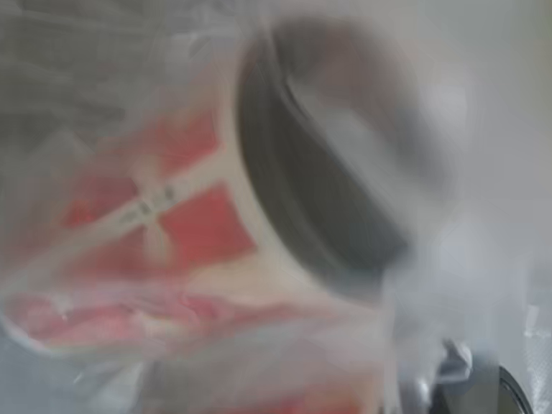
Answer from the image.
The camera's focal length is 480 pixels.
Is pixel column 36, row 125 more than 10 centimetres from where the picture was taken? yes
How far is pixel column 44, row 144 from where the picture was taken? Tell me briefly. I'd estimate 28.3 centimetres.
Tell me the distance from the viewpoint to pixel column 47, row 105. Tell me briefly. 28.6 centimetres from the camera.
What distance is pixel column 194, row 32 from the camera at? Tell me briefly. Pixel column 194, row 32 sits about 33.1 centimetres away.
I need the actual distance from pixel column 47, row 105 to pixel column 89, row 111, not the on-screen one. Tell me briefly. They're about 1.8 centimetres apart.
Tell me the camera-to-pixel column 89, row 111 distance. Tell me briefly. Somewhere near 29.4 centimetres.
